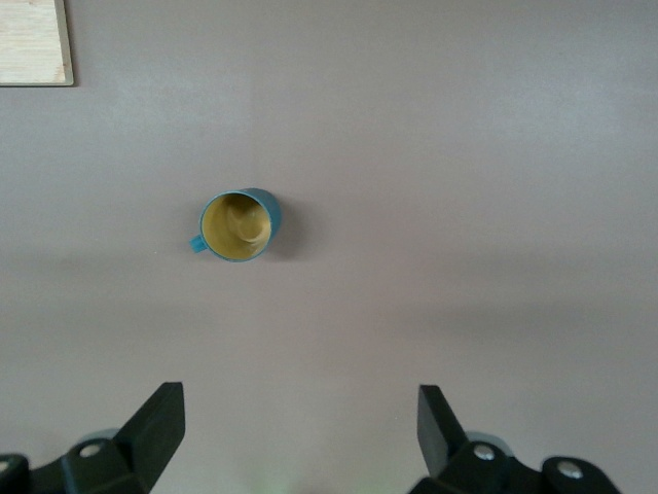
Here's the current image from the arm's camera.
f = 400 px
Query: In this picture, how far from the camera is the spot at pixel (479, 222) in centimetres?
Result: approx. 53.5 cm
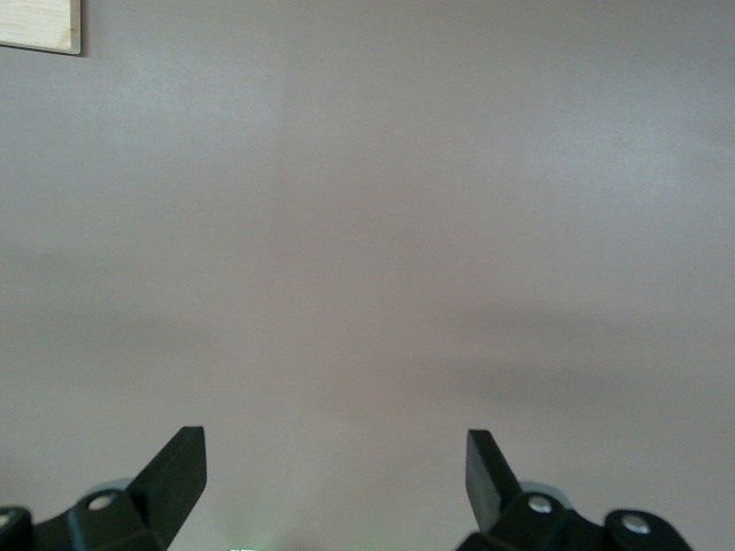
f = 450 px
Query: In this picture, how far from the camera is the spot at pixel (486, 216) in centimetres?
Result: approx. 53.2 cm
